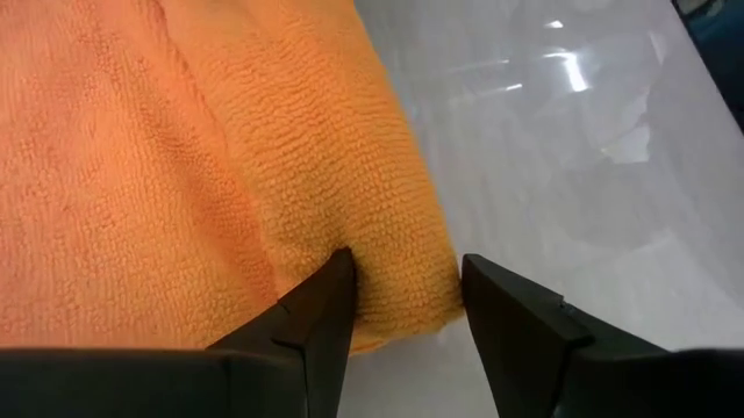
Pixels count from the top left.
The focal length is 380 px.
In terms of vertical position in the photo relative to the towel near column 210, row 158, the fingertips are further down.
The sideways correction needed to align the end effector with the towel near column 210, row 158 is 61 millimetres left.
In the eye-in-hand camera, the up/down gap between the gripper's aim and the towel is 31 millimetres up.
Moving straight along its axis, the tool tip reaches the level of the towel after 18 millimetres.
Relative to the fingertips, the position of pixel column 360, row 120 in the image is higher.
